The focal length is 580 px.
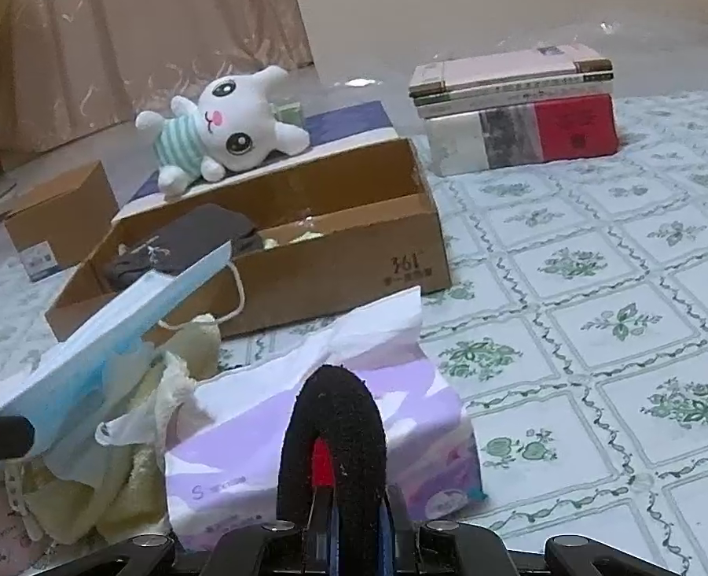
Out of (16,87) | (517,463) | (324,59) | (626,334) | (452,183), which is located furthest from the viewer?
(16,87)

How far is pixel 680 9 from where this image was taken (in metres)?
1.386

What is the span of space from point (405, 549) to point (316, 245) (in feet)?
1.133

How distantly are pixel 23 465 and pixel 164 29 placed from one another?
2.128 m

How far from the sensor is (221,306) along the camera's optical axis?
44.7 centimetres

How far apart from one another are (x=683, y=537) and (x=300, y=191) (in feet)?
1.659

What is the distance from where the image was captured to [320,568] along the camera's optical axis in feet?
0.279

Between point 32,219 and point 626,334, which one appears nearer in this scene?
point 626,334

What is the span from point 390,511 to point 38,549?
0.997 feet

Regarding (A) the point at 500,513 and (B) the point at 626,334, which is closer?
(A) the point at 500,513

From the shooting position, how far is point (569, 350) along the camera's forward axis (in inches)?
13.65

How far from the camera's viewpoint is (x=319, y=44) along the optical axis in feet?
4.680

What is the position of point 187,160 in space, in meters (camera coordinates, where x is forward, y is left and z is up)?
(0.663, 0.194, 0.153)

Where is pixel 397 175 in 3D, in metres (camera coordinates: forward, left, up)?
(0.615, -0.045, 0.120)

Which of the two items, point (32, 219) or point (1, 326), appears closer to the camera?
point (1, 326)

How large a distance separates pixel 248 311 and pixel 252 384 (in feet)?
0.580

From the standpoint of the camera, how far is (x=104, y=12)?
195.9cm

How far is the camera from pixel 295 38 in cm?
200.9

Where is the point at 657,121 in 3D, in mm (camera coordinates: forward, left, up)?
(686, -397, 230)

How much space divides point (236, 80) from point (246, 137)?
0.078m

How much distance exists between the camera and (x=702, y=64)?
38.79 inches

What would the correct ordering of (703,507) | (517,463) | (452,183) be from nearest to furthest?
1. (703,507)
2. (517,463)
3. (452,183)

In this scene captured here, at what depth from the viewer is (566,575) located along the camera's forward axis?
0.243 ft
